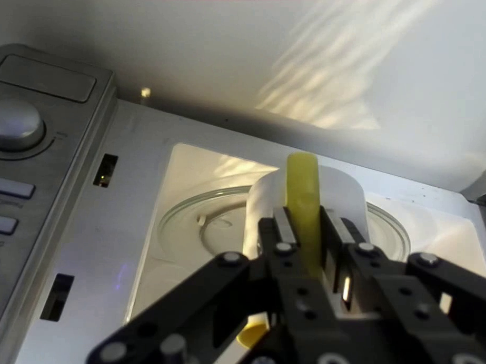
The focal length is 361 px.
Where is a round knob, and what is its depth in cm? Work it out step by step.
Location: (13, 125)
Opposite edges: (6, 98), (19, 151)
Span in the image = sqrt((19 - 6)^2 + (151 - 98)^2) = 55 px
True span: about 3.3 cm
Depth = focal length * true span / span in the image = 361 * 3.3 / 55 = 21.7 cm
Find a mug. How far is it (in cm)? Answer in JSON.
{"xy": [344, 193], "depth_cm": 19.2}
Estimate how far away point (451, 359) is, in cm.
7.1
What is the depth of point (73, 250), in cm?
21.6
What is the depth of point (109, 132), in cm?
26.6
